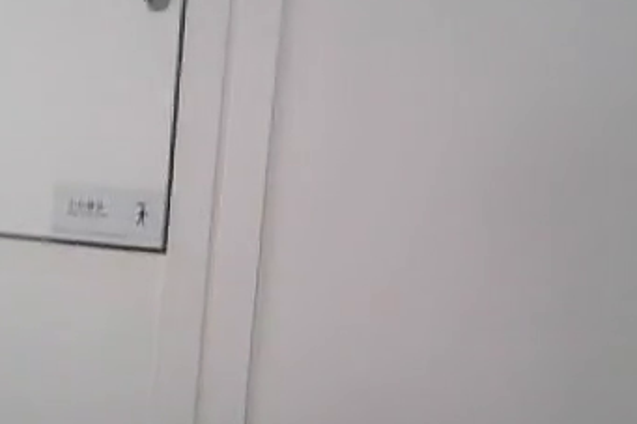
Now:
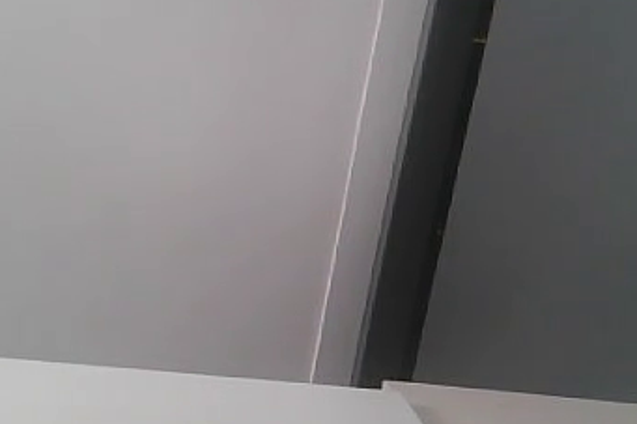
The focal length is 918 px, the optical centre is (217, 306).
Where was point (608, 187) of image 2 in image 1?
out of view
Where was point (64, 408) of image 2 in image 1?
out of view
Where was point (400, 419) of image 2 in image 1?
out of view
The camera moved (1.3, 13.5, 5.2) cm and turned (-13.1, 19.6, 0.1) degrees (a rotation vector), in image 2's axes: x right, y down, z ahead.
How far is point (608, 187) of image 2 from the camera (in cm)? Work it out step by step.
Match in image 1: out of view, so can't triangulate
Estimated depth ≈ 91.5 cm
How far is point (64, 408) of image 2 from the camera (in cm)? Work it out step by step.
Match in image 1: out of view, so can't triangulate
Estimated depth ≈ 62.8 cm
